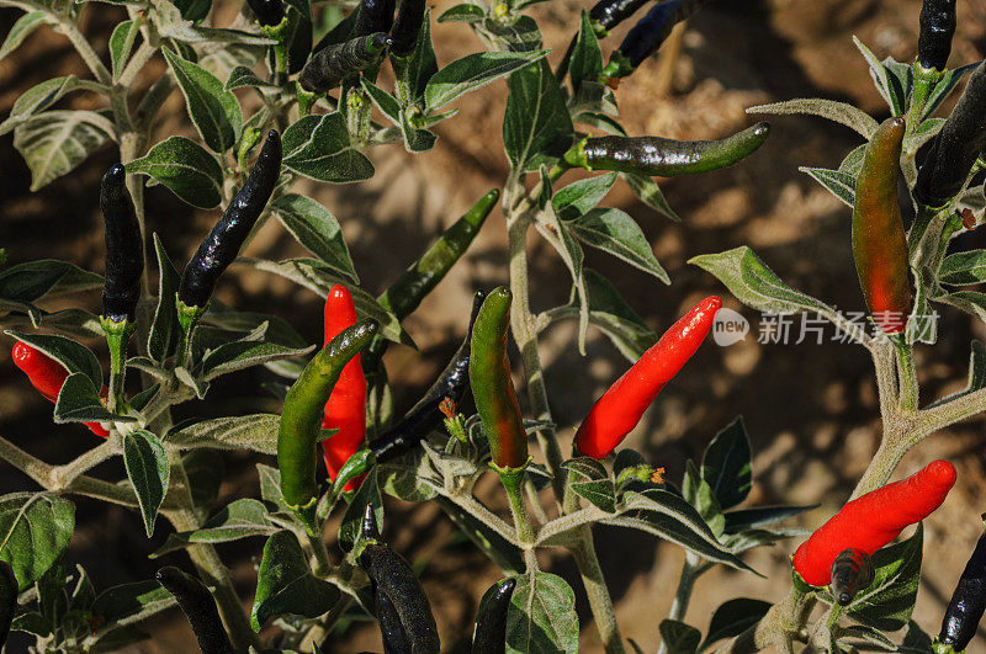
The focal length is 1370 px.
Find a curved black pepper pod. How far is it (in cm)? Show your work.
Location: (232, 227)
Edges: (186, 304), (280, 134)
Size in the image = sqrt((280 - 186)^2 + (304 - 134)^2) = 194 px
Real size: about 4.9 cm
Distance = focal length * real size / size in the image = 1370 * 4.9 / 194 = 34.6 cm
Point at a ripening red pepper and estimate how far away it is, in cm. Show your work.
Location: (344, 391)
Edges: (342, 285), (346, 489)
Size in the image = sqrt((346 - 342)^2 + (489 - 285)^2) = 204 px
Real size: about 5.8 cm
Distance = focal length * real size / size in the image = 1370 * 5.8 / 204 = 39.0 cm
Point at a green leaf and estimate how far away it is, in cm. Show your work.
Location: (325, 282)
Edges: (240, 256), (413, 341)
Size in the image = sqrt((413 - 240)^2 + (341 - 256)^2) = 193 px
Real size: about 5.8 cm
Distance = focal length * real size / size in the image = 1370 * 5.8 / 193 = 41.2 cm
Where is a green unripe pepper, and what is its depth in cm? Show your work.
Location: (312, 415)
Edges: (285, 499), (359, 322)
Size in the image = sqrt((359 - 285)^2 + (499 - 322)^2) = 192 px
Real size: about 4.8 cm
Distance = focal length * real size / size in the image = 1370 * 4.8 / 192 = 34.2 cm
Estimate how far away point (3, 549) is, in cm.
34.6
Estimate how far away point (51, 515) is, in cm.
35.9
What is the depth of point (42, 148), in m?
0.46
